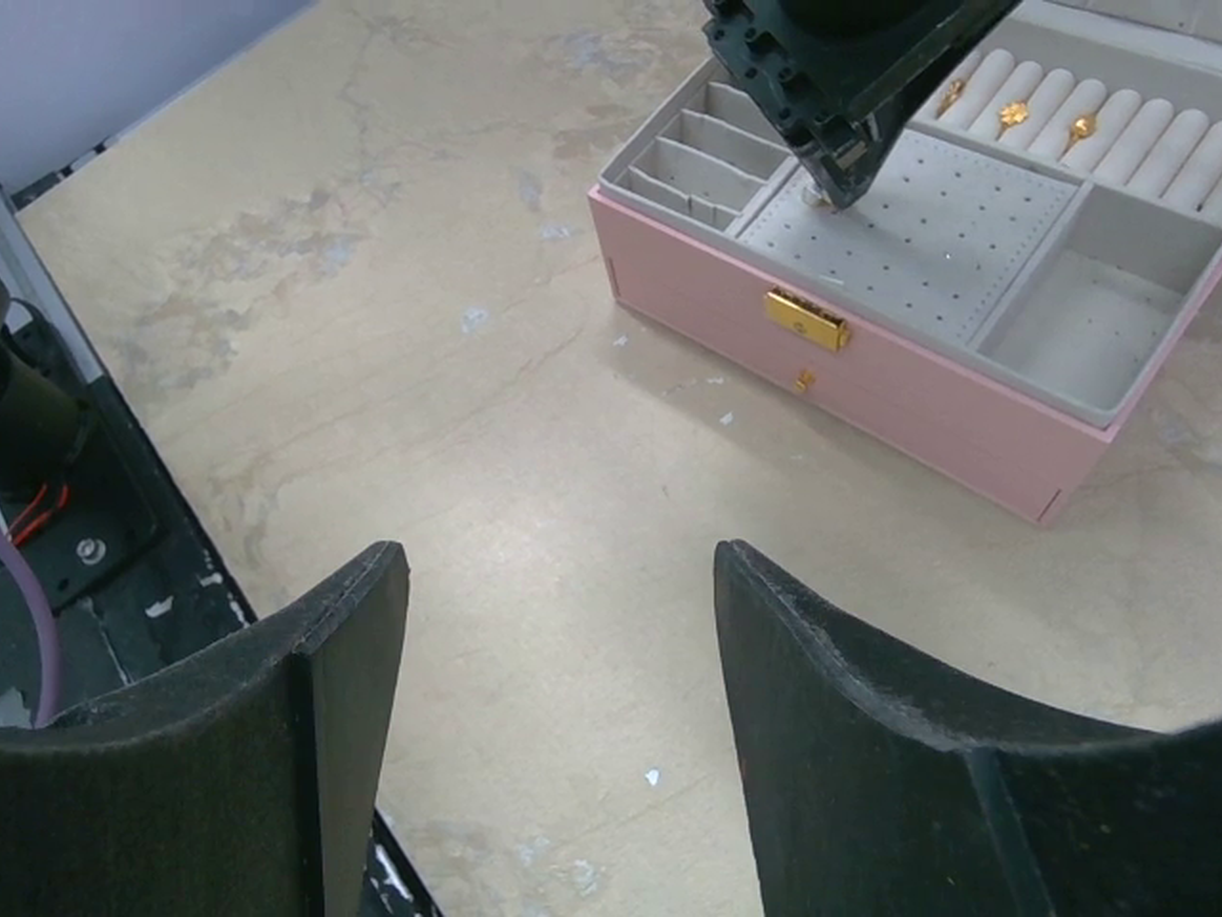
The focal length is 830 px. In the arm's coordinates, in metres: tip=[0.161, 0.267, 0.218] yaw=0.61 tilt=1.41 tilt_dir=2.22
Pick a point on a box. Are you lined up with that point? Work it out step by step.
Box: at (970, 310)
Where the gripper would land if lowered vertically: (679, 762)
Offset right in the picture ≈ 0.126 m
Offset up in the picture ≈ 0.141 m
Picture right, in the arm's axes = (cos(yaw), sin(yaw)) = (cos(0.61), sin(0.61)) = (0.820, 0.573)
Picture up, in the arm's axes = (-sin(yaw), cos(yaw)) = (-0.573, 0.820)
Move = offset right × picture right + offset up × picture up = 0.126 × (0.820, 0.573) + 0.141 × (-0.573, 0.820) = (0.023, 0.188) m
Goal = tip + move = (0.161, 0.267) + (0.023, 0.188) = (0.184, 0.455) m
Distance to move = √(0.023² + 0.188²) = 0.189 m
Lined up (within 0.02 m)? 0.189 ≥ 0.02, so no
